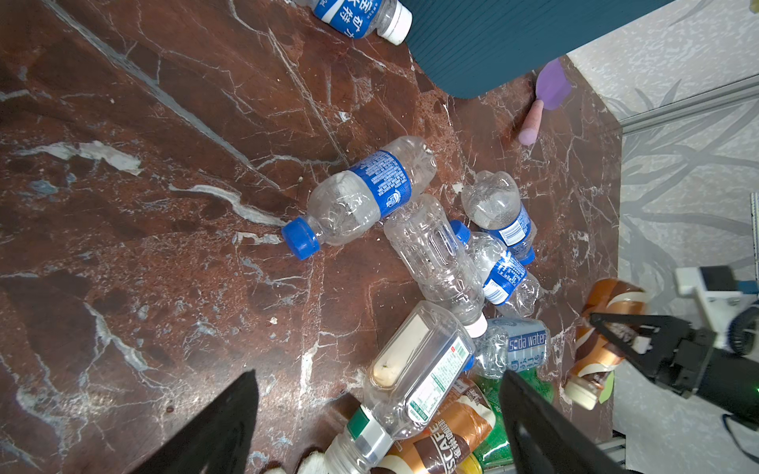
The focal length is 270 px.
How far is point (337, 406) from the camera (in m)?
0.253
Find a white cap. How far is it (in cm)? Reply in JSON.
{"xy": [396, 32], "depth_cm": 26.5}
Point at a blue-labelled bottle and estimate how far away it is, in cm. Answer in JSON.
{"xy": [359, 194], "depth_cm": 21.8}
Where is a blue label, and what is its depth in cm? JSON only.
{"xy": [380, 170], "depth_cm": 23.0}
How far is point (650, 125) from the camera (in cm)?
68.1
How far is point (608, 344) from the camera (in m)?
0.349
